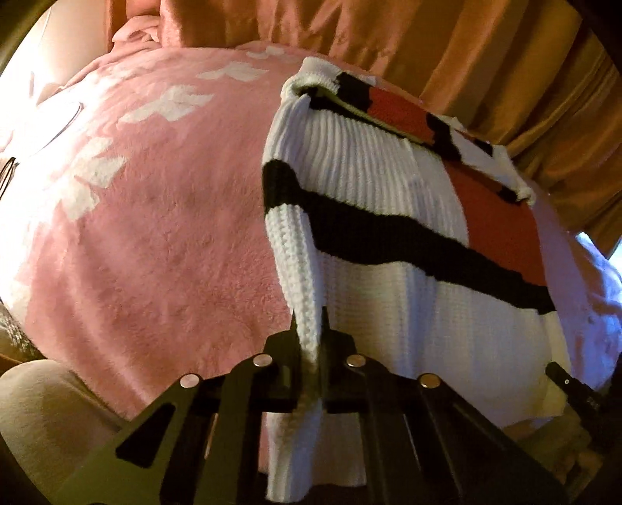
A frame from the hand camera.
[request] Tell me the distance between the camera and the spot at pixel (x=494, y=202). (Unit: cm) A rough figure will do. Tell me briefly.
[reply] The depth is 28 cm.
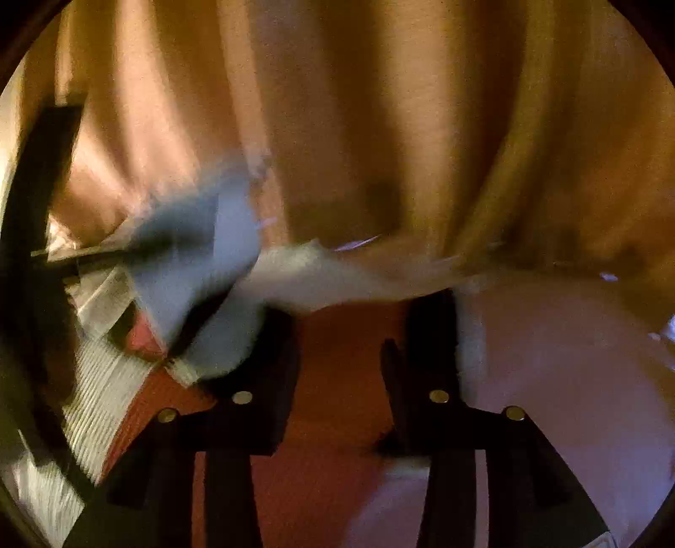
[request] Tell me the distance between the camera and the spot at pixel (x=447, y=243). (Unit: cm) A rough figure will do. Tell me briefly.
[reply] The depth is 29 cm.
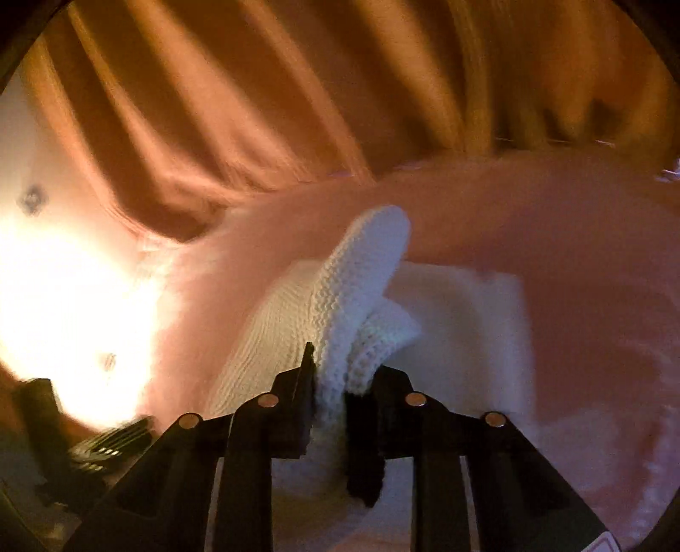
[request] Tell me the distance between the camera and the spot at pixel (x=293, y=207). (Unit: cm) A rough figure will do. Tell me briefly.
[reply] The depth is 55 cm.
